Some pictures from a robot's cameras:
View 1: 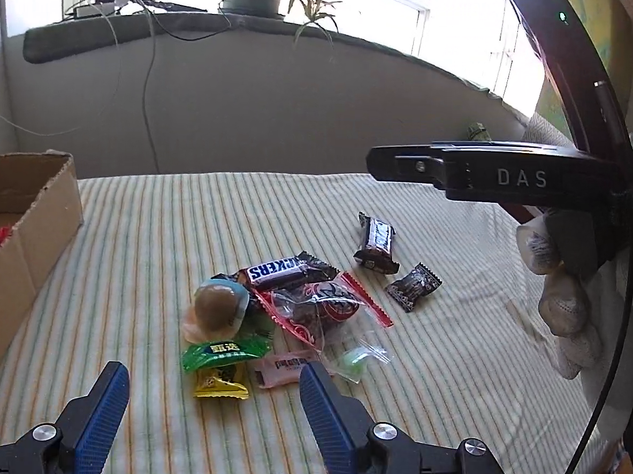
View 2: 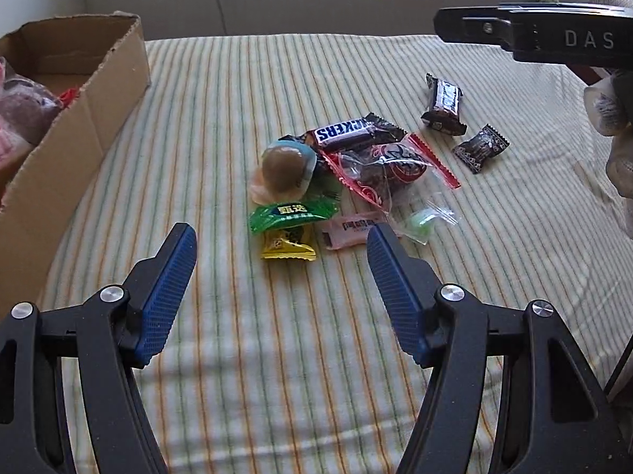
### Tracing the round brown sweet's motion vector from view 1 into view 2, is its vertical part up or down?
up

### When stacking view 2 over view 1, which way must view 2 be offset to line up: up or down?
down

